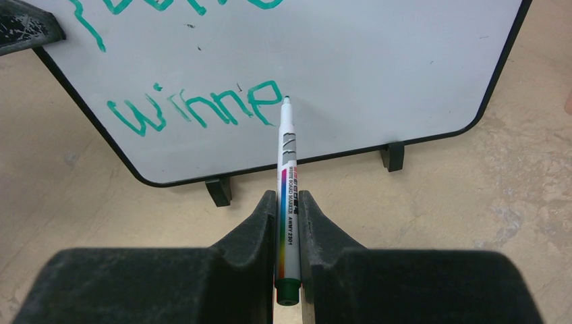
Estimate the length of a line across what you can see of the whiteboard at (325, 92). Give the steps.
Real span ≈ 28.8 cm
Edge pixels: (76, 92), (485, 92)
Apparent span = 485 − 76 = 409 px
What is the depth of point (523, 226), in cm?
26.9
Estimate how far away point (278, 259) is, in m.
0.110
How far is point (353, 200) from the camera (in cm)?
27.8
